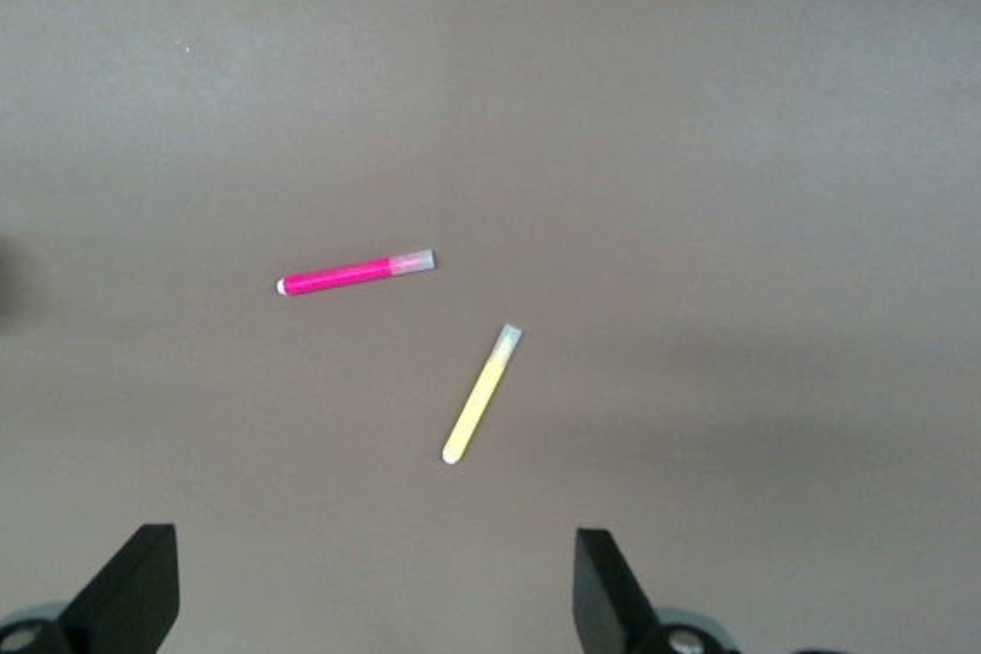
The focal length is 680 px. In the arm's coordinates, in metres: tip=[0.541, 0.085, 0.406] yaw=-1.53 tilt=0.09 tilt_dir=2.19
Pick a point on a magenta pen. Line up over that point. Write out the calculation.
Magenta pen: at (358, 276)
Where the gripper would land: (445, 288)
Offset right in the picture ~ -0.073 m
Offset up in the picture ~ 0.011 m
Picture right, in the arm's axes = (cos(yaw), sin(yaw)) = (cos(-1.53), sin(-1.53)) = (0.041, -0.999)
Picture up, in the arm's axes = (-sin(yaw), cos(yaw)) = (0.999, 0.041)
Move = offset right * picture right + offset up * picture up = -0.073 * (0.041, -0.999) + 0.011 * (0.999, 0.041) = (0.008, 0.073) m
New position = tip + move = (0.541, 0.085) + (0.008, 0.073) = (0.549, 0.158) m
Length of the move = sqrt(0.008**2 + 0.073**2) = 0.073 m
Lined up before the move (within 0.02 m)? 0.073 >= 0.02, so no
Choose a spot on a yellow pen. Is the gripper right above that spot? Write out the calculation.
Yellow pen: at (481, 395)
Where the gripper would land: (445, 288)
Offset right in the picture ~ 0.031 m
Offset up in the picture ~ -0.091 m
Picture right, in the arm's axes = (cos(yaw), sin(yaw)) = (cos(-1.53), sin(-1.53)) = (0.041, -0.999)
Picture up, in the arm's axes = (-sin(yaw), cos(yaw)) = (0.999, 0.041)
Move = offset right * picture right + offset up * picture up = 0.031 * (0.041, -0.999) + (-0.091) * (0.999, 0.041) = (-0.090, -0.035) m
New position = tip + move = (0.541, 0.085) + (-0.090, -0.035) = (0.451, 0.050) m
Length of the move = sqrt((-0.090)**2 + (-0.035)**2) = 0.097 m
Lined up (within 0.02 m)? 0.097 >= 0.02, so no
